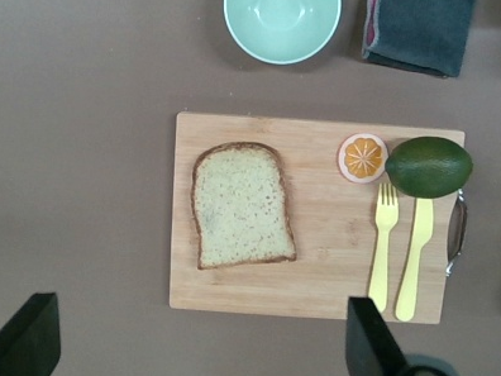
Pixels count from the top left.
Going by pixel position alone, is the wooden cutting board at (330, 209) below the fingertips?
no

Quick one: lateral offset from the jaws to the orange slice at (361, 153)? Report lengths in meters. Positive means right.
0.153

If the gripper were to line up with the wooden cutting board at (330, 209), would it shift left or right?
right

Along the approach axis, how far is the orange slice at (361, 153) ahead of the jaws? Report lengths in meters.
0.394

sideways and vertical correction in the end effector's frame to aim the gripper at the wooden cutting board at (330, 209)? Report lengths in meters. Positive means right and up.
[0.121, -0.080]

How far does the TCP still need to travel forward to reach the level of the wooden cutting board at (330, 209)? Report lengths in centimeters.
40.0

